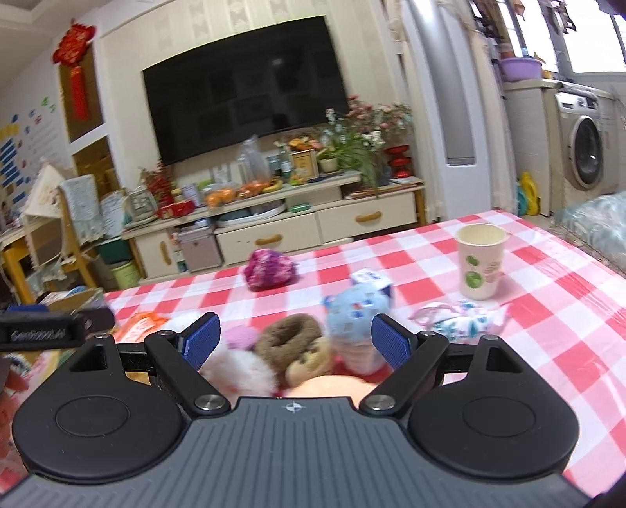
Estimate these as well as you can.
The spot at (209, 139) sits 160 cm from the camera.
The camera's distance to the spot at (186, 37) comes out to 141 cm.
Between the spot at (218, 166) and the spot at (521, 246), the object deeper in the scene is the spot at (218, 166).
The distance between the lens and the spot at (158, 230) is 155 cm.
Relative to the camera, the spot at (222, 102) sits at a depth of 151 cm.
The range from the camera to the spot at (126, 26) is 136 cm.
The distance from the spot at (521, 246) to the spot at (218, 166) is 163 cm.
